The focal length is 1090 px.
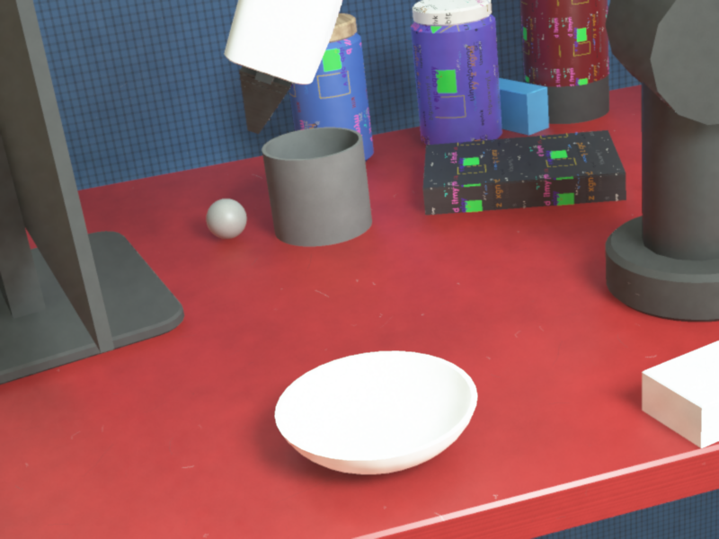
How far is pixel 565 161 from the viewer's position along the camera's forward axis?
3.147ft

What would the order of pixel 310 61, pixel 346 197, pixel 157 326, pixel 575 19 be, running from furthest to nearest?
pixel 575 19 > pixel 346 197 > pixel 157 326 > pixel 310 61

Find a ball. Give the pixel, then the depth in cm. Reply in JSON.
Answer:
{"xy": [226, 218], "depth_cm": 92.8}

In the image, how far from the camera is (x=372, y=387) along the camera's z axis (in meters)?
0.671

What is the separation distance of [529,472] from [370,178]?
0.504m

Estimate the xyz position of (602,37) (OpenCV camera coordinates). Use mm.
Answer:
(247, -236, 1109)

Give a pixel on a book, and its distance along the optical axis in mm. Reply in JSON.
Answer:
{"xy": [522, 172], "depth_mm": 945}

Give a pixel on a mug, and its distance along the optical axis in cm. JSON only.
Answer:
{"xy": [317, 186], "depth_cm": 89.0}

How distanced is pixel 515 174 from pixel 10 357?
0.443 m

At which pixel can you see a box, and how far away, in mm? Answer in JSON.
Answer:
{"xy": [523, 107], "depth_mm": 1102}

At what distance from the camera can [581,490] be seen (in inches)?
22.97

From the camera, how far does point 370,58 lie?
4.138ft

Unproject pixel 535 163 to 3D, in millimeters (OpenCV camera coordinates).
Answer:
(155, -94, 964)

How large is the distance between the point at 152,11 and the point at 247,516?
29.15 inches

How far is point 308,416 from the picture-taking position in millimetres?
648

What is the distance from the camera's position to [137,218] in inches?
40.16

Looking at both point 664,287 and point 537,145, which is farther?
point 537,145

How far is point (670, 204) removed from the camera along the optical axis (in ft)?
2.363

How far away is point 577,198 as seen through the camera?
0.930 m

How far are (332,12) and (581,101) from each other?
1.863ft

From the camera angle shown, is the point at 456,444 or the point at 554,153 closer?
the point at 456,444
